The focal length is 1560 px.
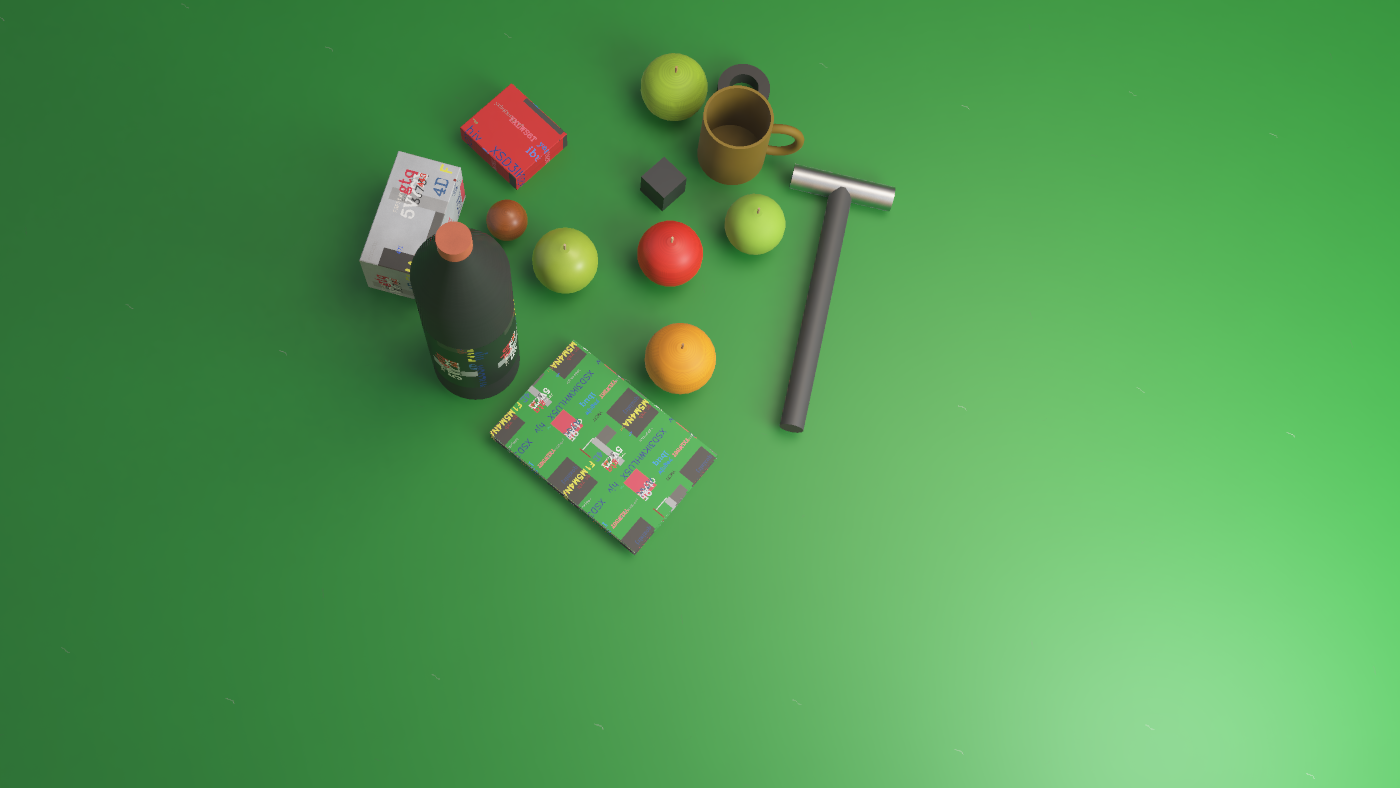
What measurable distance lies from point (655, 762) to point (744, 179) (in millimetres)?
614

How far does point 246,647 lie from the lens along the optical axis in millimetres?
1486

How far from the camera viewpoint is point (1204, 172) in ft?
5.635

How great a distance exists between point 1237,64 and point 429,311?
984 millimetres

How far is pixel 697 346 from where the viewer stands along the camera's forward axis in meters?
1.544

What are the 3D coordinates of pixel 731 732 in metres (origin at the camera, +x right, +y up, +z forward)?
(0.030, -0.325, 1.496)

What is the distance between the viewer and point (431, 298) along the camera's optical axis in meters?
1.346

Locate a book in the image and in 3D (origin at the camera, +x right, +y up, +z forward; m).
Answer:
[603,446], at (-0.097, -0.052, 1.556)

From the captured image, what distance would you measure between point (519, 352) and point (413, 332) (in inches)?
4.34

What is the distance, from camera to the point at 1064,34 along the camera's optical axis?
69.19 inches

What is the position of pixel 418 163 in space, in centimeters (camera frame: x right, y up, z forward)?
(-28.4, 23.3, 157.2)

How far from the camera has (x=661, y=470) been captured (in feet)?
5.096

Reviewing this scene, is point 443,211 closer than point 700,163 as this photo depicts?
Yes

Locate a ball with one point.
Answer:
[506, 220]

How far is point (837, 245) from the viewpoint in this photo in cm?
163.3

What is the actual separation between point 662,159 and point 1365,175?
0.786 m

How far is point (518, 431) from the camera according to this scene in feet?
5.100

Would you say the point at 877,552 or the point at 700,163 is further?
the point at 700,163
